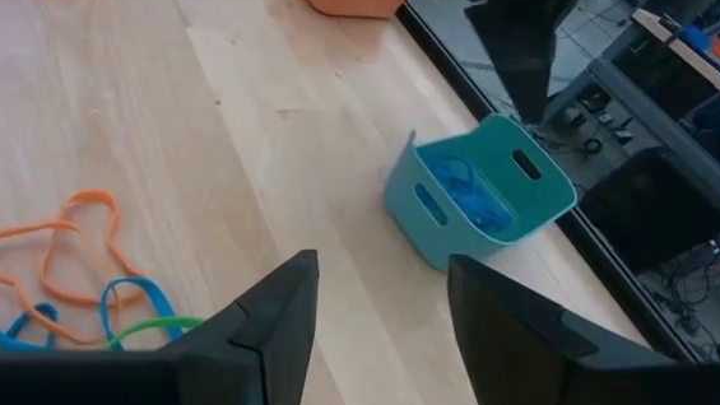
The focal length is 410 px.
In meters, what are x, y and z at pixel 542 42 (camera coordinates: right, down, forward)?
(0.100, -0.088, 0.226)

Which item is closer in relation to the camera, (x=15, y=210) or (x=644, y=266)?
(x=15, y=210)

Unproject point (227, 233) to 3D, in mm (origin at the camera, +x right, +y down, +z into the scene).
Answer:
(-78, 18, 240)

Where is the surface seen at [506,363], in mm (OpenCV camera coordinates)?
(27, 29, 76)

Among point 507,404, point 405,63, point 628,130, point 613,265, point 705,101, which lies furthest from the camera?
point 628,130

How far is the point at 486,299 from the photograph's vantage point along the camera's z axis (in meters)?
0.083

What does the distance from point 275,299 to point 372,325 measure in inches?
7.31

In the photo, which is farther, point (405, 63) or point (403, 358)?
point (405, 63)

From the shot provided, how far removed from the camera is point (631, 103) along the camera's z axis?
88.94 inches

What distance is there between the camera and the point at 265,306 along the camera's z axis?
7.1cm

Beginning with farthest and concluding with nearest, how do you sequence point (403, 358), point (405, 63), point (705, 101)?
point (705, 101) → point (405, 63) → point (403, 358)

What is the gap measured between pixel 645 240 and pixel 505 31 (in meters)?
2.384

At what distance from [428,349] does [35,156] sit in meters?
0.250

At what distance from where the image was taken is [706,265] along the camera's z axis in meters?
2.266

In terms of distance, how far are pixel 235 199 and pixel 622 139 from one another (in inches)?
111.03

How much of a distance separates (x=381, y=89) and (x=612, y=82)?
2.407m

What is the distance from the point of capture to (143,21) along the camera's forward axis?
31.5cm

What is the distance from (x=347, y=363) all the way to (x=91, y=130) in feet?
0.661

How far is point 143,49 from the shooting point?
29.7 centimetres

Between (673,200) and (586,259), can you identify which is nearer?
(586,259)

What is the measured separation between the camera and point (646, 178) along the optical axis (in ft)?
6.952

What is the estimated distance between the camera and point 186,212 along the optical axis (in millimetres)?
236

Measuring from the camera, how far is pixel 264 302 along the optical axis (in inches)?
2.86
